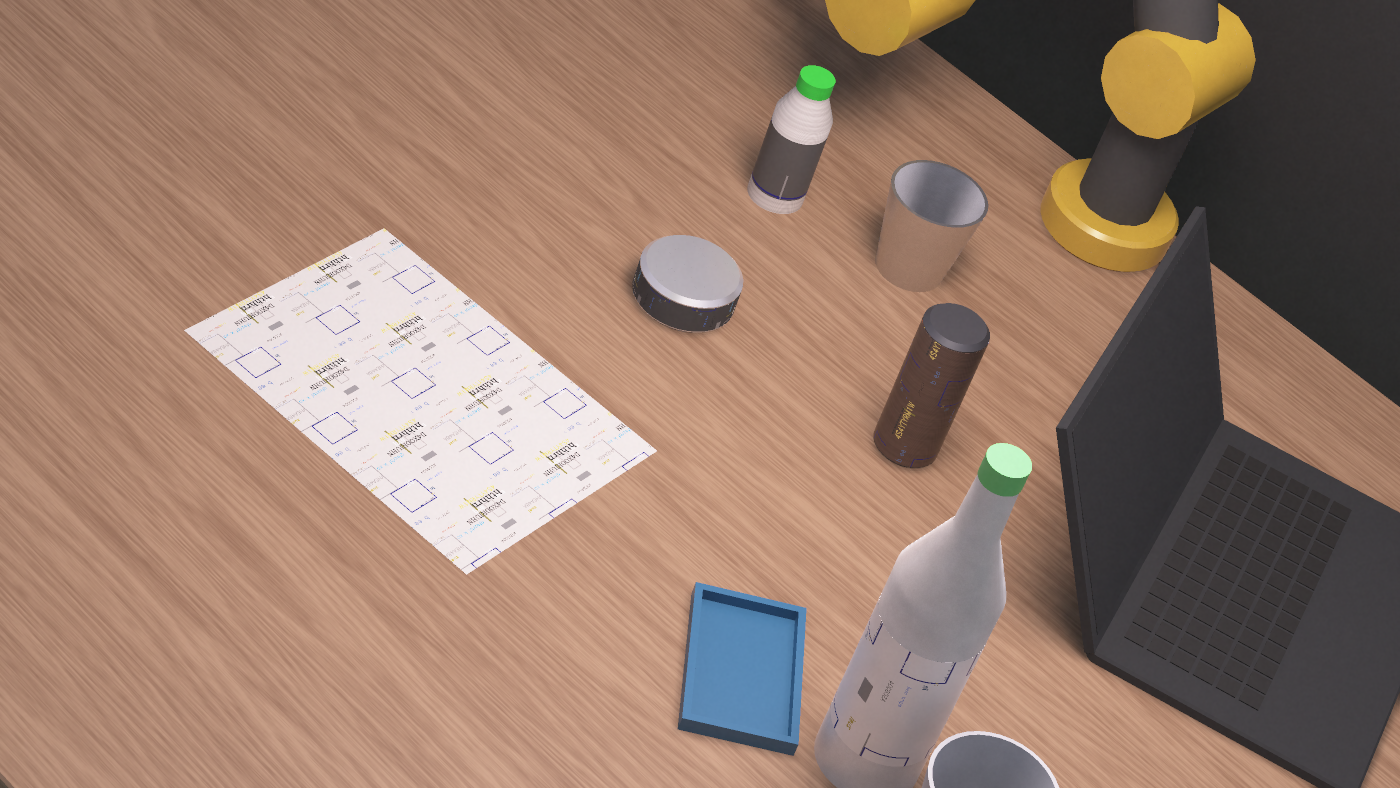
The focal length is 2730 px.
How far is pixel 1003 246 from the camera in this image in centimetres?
235.7

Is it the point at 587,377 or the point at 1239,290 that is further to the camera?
the point at 1239,290

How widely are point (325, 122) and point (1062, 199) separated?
2.089ft

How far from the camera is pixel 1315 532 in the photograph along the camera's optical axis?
217.5 centimetres

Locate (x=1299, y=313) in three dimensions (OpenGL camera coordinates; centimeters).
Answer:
(55.1, 7.4, -251.2)

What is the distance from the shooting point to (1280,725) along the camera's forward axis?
2010mm

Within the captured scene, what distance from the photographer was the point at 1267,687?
2.033 m

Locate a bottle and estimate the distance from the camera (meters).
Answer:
(923, 638), 1.760 meters

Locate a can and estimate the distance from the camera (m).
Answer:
(931, 385), 2.060 m

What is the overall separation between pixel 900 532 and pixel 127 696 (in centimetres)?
60.9

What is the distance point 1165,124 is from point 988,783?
0.685m

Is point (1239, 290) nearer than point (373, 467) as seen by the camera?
No

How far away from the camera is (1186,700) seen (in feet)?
6.571

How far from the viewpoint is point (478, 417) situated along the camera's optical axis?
6.692 ft

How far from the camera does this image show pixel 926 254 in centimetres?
224.3

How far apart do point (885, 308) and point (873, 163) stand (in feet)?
0.627

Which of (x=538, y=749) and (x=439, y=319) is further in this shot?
(x=439, y=319)

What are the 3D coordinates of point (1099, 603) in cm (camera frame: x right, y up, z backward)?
(29.4, -15.4, -201.2)

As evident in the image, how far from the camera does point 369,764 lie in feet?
5.851
